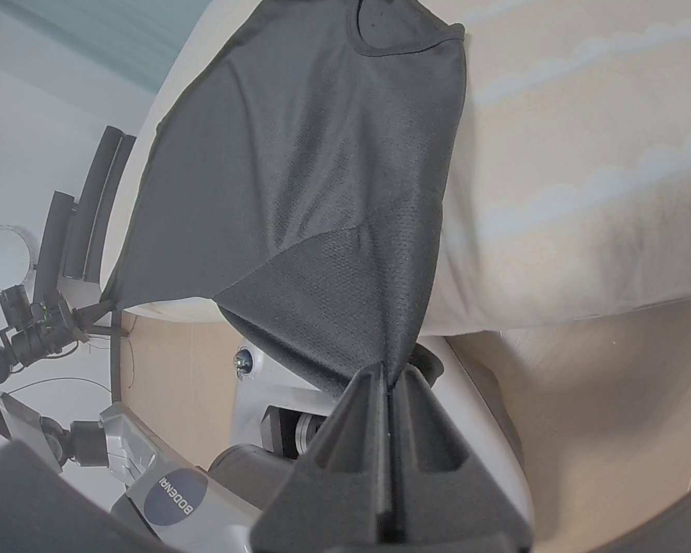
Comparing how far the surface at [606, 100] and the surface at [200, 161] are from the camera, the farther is the surface at [200, 161].
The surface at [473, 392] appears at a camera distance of 11.4 inches.
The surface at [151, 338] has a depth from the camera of 57.2 inches.
